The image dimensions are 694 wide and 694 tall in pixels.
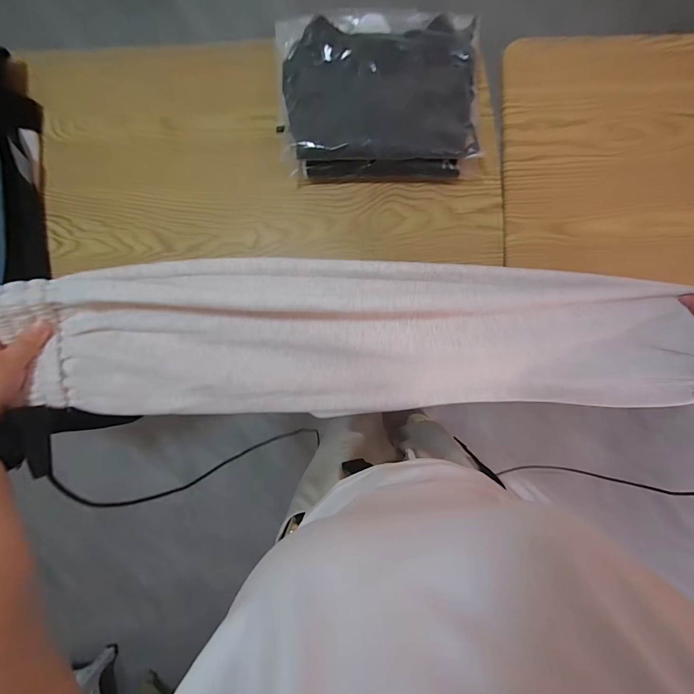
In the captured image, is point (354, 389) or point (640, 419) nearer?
point (354, 389)

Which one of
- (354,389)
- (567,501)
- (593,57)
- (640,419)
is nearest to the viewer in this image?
(354,389)

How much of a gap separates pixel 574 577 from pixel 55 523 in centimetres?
180.2

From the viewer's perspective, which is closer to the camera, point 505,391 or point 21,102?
point 505,391

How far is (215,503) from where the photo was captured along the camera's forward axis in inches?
53.77

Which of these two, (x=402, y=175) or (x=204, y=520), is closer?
(x=402, y=175)

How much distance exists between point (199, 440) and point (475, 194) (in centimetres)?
126.2

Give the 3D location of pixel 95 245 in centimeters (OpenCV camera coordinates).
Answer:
(-42.8, -17.3, 66.3)

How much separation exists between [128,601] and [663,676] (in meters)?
1.838

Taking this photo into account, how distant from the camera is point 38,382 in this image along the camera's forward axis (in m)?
0.414

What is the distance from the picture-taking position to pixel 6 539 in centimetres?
31.0

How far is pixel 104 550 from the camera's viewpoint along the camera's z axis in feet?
4.898

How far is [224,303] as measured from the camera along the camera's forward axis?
16.01 inches

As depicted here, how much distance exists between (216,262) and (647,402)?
625 millimetres

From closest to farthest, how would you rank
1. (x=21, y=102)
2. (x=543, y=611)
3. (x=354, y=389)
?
(x=543, y=611)
(x=354, y=389)
(x=21, y=102)

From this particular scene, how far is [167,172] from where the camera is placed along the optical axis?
691mm

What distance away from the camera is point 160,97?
2.119 feet

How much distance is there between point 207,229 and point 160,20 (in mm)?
1661

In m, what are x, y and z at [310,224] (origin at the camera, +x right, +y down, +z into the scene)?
(-0.059, -0.212, 0.639)

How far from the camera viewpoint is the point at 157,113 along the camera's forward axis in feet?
2.150

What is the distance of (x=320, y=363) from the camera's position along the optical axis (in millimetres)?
497

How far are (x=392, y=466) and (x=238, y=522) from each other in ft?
3.575

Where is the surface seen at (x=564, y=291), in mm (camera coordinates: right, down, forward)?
(291, -74, 459)
